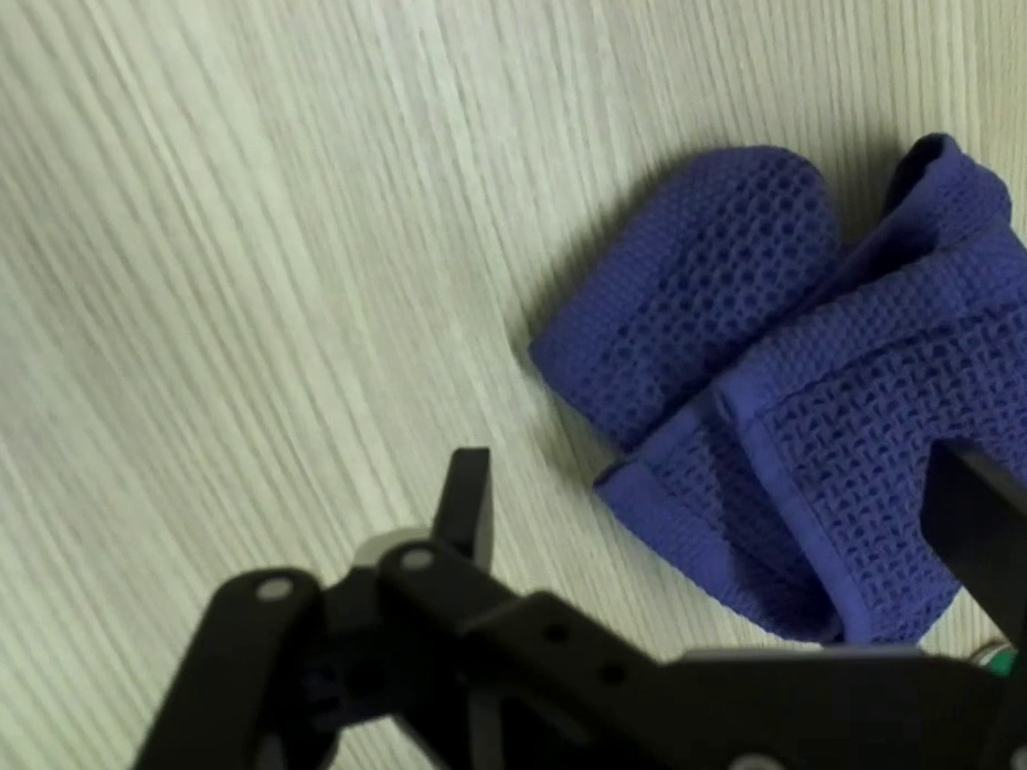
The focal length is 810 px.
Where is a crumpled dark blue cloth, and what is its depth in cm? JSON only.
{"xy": [837, 407], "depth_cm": 20.4}
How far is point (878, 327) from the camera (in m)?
0.199
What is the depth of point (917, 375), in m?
0.200
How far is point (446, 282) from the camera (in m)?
0.205
